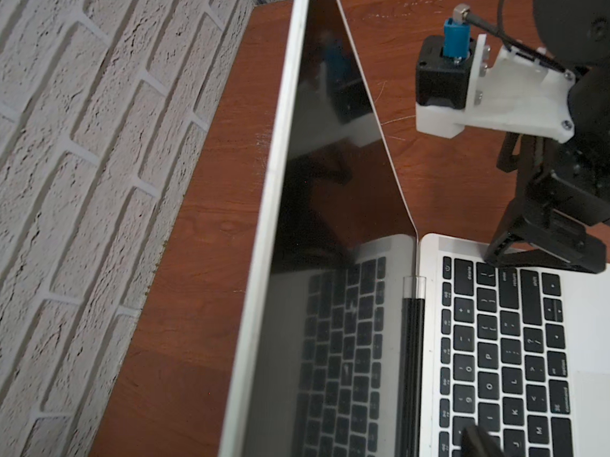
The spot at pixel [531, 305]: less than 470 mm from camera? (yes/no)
yes
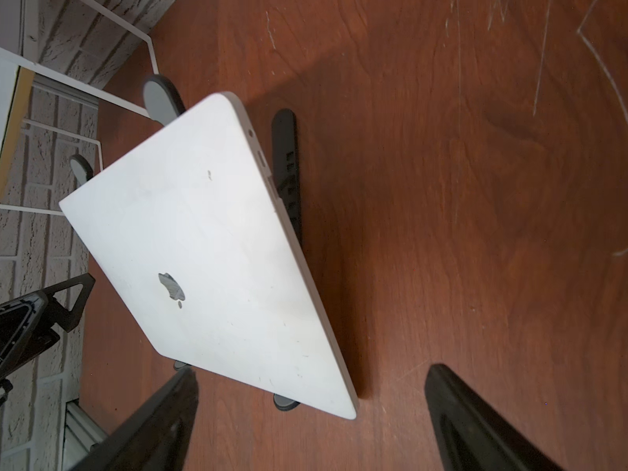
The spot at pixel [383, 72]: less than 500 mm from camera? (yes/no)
yes
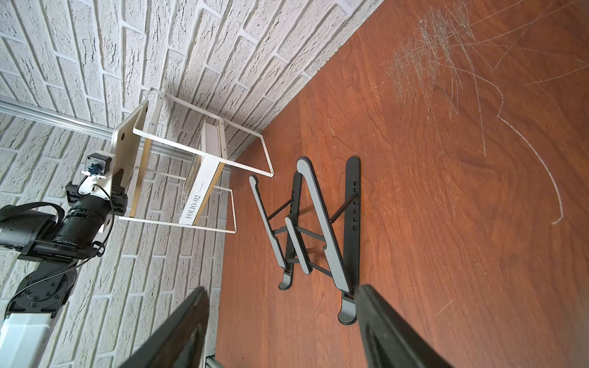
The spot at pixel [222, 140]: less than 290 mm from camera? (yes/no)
no
